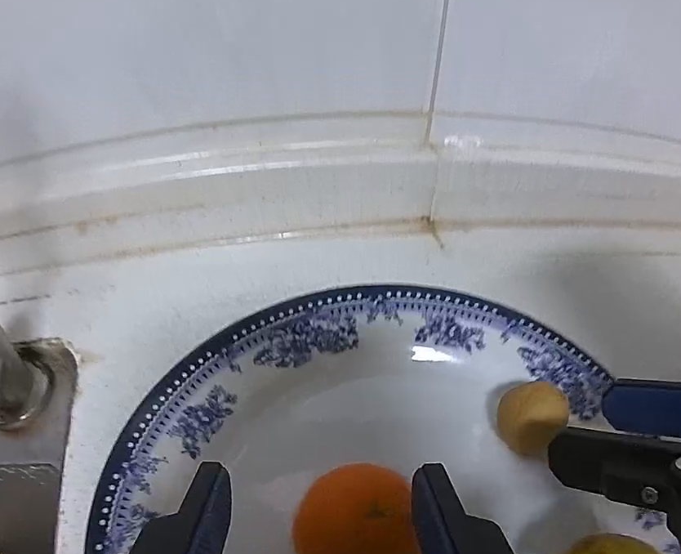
Give me the depth of point (x=475, y=82).
0.238 meters.
Point (x=399, y=232) is less than 0.15 meters from camera, true? Write 1 for yes and 0 for no.
0
If I drew a straight line from point (x=40, y=359) to point (x=104, y=232), how long would it be?
0.074 meters.
Which is the far one, point (x=172, y=259) or point (x=40, y=359)?
Point (x=172, y=259).
How far does the camera sit from point (x=109, y=452)?
0.154 meters.
Is it more than 0.18 meters from the camera to point (x=152, y=304)? Write 1 for yes and 0 for no.
1
